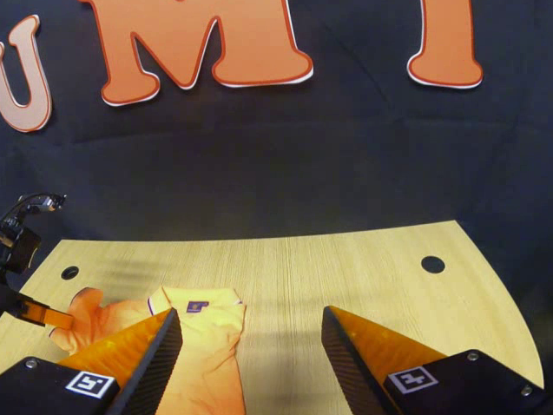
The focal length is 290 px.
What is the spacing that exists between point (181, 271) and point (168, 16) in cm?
53.8

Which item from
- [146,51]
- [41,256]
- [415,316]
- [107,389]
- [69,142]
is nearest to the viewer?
[107,389]

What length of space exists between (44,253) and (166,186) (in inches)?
23.26

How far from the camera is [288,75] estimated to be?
36.6 cm

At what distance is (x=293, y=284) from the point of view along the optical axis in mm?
499

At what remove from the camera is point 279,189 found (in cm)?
52.9

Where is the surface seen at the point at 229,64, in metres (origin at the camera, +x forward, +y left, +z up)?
(0.352, 0.063, 0.235)

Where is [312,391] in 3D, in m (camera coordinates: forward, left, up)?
(0.300, -0.057, -0.282)

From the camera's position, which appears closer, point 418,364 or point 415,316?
point 418,364

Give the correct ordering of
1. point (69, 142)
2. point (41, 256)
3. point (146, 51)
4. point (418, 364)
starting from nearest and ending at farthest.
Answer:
point (418, 364)
point (146, 51)
point (69, 142)
point (41, 256)

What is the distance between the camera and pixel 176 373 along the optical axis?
312mm

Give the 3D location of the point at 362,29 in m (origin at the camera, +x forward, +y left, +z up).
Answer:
(0.303, -0.131, 0.280)

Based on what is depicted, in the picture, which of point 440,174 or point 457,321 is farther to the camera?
point 440,174

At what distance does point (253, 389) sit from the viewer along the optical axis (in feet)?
1.011

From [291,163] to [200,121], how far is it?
0.176 metres

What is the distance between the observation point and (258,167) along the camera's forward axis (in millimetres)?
492

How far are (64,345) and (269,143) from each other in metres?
0.539

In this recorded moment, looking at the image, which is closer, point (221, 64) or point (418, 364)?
point (418, 364)

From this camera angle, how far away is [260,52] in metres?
0.339

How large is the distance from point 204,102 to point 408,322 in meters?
0.518

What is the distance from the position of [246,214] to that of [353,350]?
48.7cm

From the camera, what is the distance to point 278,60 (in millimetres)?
348

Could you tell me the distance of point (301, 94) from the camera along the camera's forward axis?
15.28 inches
